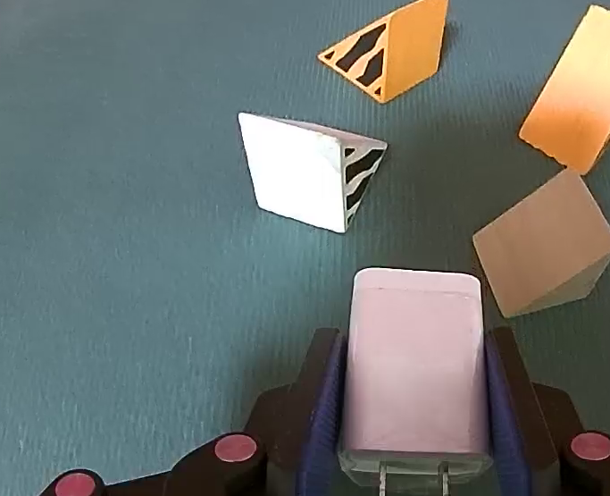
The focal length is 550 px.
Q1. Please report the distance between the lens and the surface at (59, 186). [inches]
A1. 7.5in

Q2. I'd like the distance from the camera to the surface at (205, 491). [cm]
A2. 7.6cm

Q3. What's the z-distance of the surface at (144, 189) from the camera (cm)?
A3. 18.6cm

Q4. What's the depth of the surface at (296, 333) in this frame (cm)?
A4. 15.0cm

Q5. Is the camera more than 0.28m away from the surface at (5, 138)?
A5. Nope

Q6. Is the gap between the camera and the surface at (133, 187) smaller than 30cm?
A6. Yep

